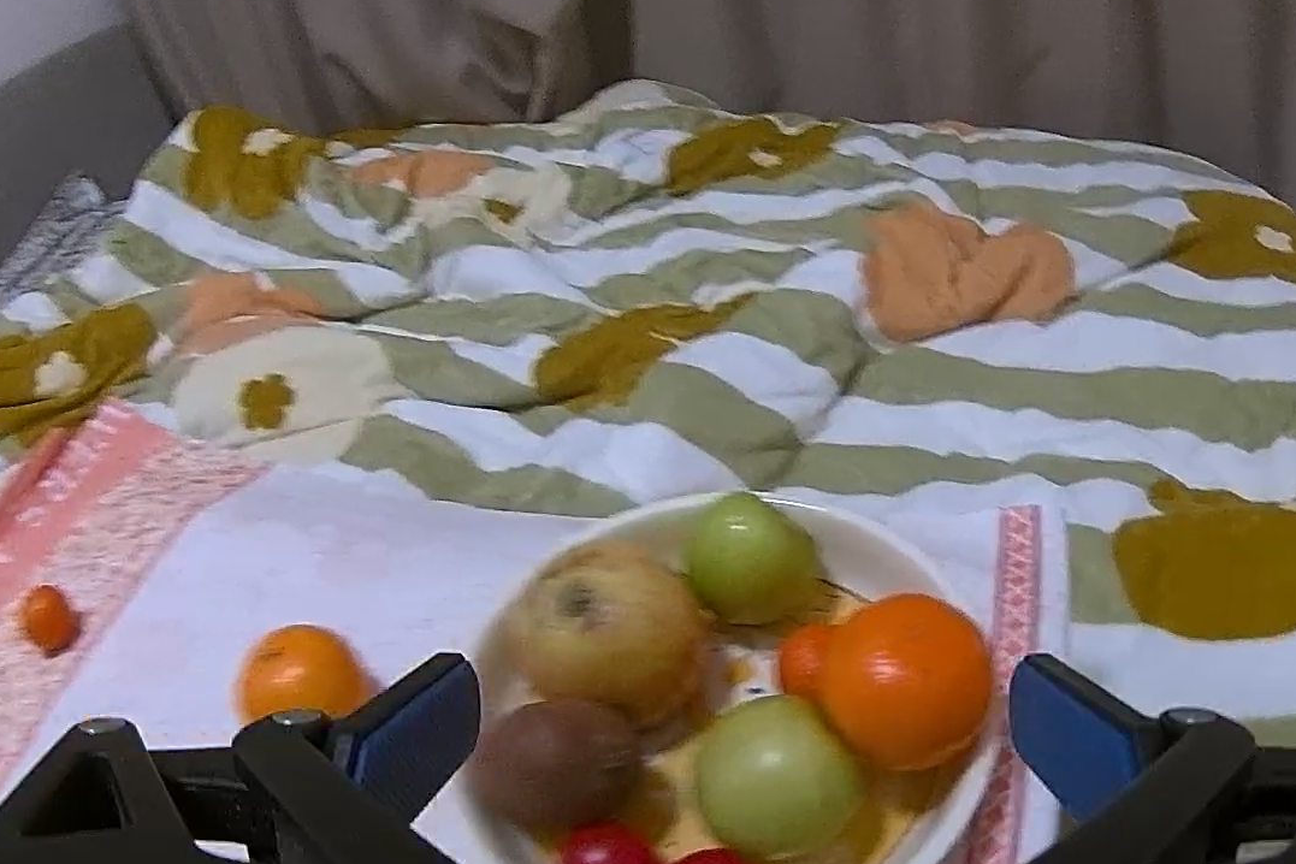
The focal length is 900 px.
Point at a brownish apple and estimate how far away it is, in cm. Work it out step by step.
Location: (607, 634)
Edges: (514, 601), (709, 656)
Size in pixels = sqrt((709 - 514)**2 + (656 - 601)**2) = 203 px
Real size ~ 7.3 cm
Distance from the camera = focal length * real size / size in pixels = 900 * 7.3 / 203 = 32.4 cm
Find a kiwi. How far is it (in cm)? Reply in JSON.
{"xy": [552, 761], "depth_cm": 27.2}
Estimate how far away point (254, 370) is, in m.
0.869
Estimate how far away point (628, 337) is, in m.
0.828
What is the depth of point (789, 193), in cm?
107.0
